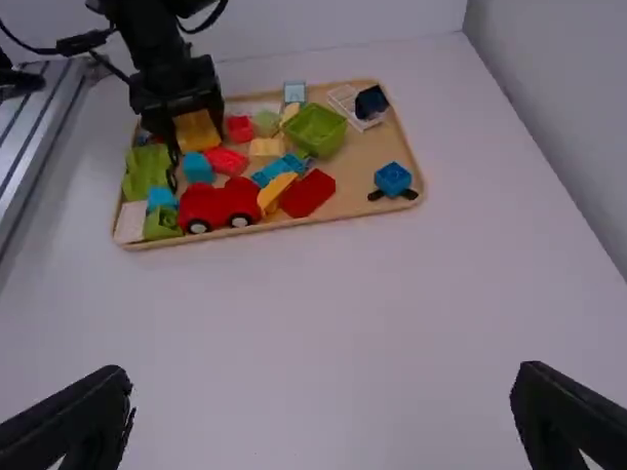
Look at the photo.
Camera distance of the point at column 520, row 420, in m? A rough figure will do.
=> Around 0.09 meters.
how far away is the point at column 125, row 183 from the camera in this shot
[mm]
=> Around 511 millimeters.
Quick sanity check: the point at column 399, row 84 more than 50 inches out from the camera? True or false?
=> False.
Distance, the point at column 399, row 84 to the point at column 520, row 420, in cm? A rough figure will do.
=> Around 61 centimeters.
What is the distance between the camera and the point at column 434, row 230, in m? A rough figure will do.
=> Around 0.45 meters.
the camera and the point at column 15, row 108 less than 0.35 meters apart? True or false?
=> False.
